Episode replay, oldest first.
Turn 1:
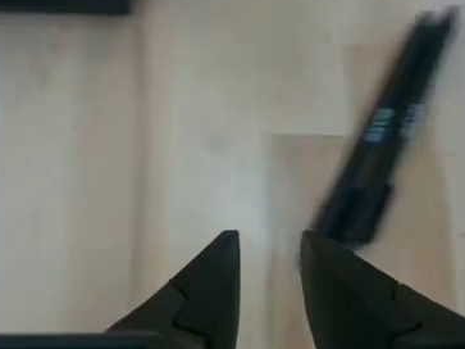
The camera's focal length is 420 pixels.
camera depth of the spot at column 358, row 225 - 0.183 m
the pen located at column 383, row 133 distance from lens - 0.193 m
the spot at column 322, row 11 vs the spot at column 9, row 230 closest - The spot at column 9, row 230
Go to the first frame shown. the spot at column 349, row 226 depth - 0.185 m
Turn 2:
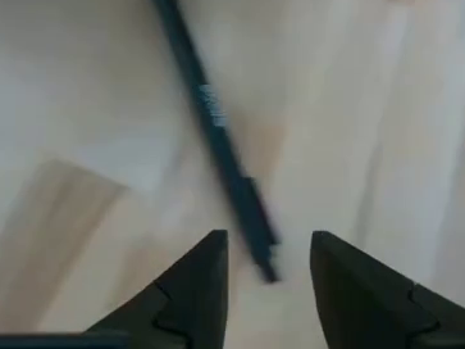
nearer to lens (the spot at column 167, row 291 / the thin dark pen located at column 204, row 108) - The spot at column 167, row 291
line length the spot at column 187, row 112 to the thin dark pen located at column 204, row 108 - 0.007 m
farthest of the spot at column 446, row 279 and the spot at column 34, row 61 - The spot at column 446, row 279
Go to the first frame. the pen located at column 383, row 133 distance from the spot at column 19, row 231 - 0.167 m
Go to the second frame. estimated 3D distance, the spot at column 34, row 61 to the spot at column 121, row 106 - 0.035 m
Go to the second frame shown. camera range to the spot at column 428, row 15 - 0.217 m
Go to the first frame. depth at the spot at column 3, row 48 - 0.193 m
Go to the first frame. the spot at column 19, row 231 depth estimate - 0.175 m
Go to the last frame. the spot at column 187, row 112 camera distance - 0.169 m
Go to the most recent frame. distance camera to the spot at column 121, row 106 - 0.161 m
